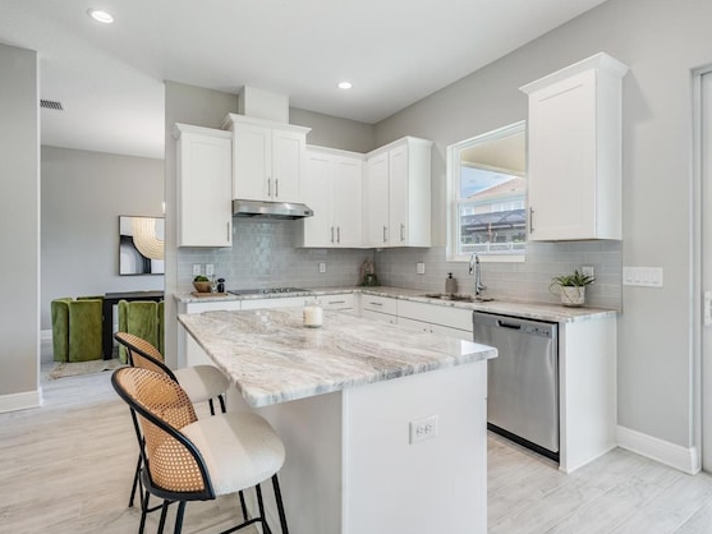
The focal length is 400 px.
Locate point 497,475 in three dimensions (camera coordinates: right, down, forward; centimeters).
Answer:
(82, 121, 233)

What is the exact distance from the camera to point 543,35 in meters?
3.17

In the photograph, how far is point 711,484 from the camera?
2.22 meters

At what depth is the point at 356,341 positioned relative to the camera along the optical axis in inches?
66.9

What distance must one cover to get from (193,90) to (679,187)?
420 centimetres

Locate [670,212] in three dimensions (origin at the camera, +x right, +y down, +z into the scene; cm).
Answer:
(191, -33, 245)

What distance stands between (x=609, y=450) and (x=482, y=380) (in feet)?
5.84

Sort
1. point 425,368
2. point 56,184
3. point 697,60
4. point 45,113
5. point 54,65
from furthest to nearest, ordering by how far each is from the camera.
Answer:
1. point 56,184
2. point 45,113
3. point 54,65
4. point 697,60
5. point 425,368

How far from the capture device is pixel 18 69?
3.45 metres

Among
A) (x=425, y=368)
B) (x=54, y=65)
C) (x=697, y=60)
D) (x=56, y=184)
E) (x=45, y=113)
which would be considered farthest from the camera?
(x=56, y=184)

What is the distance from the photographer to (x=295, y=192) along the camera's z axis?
166 inches

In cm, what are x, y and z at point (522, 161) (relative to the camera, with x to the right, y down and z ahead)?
(144, -91, 349)

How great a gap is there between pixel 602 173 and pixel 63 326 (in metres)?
5.81

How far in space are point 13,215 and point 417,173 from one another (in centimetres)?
371

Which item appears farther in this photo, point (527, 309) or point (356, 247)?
point (356, 247)

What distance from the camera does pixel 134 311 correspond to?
4787mm

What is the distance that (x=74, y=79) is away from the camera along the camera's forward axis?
13.2 feet

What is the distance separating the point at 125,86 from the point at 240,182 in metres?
1.64

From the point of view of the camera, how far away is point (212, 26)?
10.1 ft

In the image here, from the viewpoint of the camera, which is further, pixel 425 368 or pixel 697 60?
pixel 697 60

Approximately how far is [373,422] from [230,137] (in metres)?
3.42

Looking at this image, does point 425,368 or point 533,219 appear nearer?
point 425,368

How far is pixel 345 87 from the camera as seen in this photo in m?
4.16
